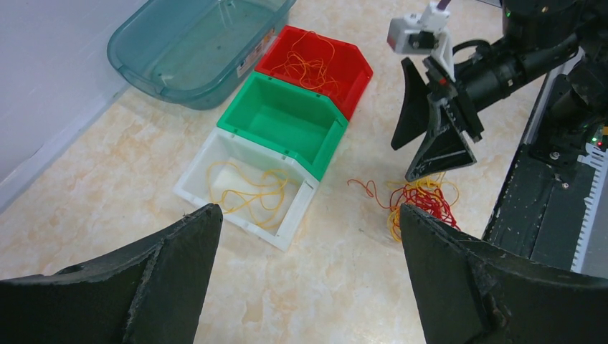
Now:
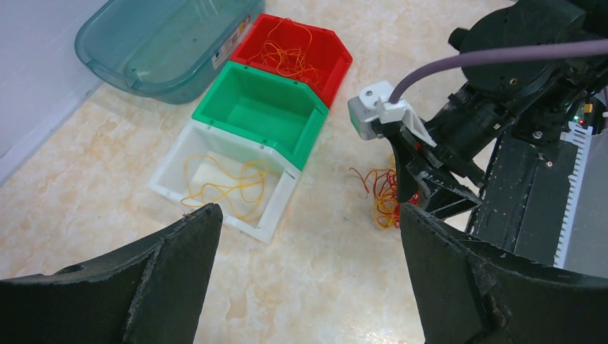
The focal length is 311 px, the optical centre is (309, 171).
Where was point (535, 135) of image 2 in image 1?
[552, 155]
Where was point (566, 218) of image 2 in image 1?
[580, 240]
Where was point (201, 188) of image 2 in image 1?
[223, 194]
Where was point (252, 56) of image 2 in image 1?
[275, 67]
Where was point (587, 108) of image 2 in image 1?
[606, 131]
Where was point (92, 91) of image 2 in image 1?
[120, 93]
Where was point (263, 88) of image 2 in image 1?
[285, 99]
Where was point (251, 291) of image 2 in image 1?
[267, 296]
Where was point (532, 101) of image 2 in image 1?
moved
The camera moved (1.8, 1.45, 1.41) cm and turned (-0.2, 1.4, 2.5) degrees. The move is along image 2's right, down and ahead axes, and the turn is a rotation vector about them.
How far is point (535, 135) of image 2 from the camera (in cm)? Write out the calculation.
Same point in image 1: (552, 155)
Lens distortion: small
With the camera's turn undone = (552, 155) rotated by (0.2, -1.4, -2.5) degrees = (539, 144)
Shift in y = 144 - 135 = 9 px, too small to triangulate
Depth by eye ≈ 50.7 cm
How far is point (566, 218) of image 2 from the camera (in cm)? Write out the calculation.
Same point in image 1: (580, 240)
Lens distortion: small
With the camera's turn undone = (580, 240) rotated by (0.2, -1.4, -2.5) degrees = (569, 226)
Shift in y = 226 - 218 = 8 px, too small to triangulate
Depth by eye ≈ 45.8 cm
